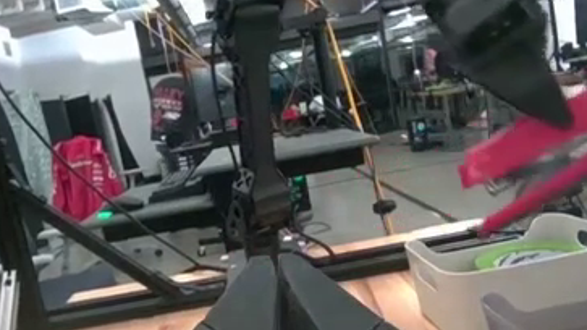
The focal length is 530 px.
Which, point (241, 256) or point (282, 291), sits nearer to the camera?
point (282, 291)

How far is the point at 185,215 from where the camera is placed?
1263mm

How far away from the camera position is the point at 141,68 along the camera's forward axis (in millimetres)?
4987

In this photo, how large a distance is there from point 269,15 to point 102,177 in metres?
3.138

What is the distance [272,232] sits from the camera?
0.764m

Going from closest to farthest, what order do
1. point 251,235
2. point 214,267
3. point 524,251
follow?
point 524,251 → point 251,235 → point 214,267

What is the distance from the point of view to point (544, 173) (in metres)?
0.412

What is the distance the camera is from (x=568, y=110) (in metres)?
0.398

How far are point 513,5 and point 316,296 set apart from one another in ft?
1.126

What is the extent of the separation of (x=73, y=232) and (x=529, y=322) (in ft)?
1.896

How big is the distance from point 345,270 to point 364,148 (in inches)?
23.71

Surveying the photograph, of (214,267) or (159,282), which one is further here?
(214,267)

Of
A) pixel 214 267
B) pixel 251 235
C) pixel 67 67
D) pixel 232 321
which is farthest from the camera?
pixel 67 67

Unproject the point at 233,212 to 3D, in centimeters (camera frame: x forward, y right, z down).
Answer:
(75.5, -8.8, 6.9)

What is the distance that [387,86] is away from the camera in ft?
18.648

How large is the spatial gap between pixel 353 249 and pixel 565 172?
501 millimetres

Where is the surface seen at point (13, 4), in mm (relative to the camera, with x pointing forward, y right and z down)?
(4569, -2547, -1473)

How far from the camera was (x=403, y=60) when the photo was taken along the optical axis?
5678mm

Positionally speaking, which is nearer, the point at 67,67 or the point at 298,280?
the point at 298,280

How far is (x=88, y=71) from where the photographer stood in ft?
16.012

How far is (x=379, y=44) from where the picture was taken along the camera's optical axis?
5647 mm

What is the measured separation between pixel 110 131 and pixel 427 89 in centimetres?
326.8

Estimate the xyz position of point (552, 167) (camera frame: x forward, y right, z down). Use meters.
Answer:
(0.409, 0.187, 0.002)
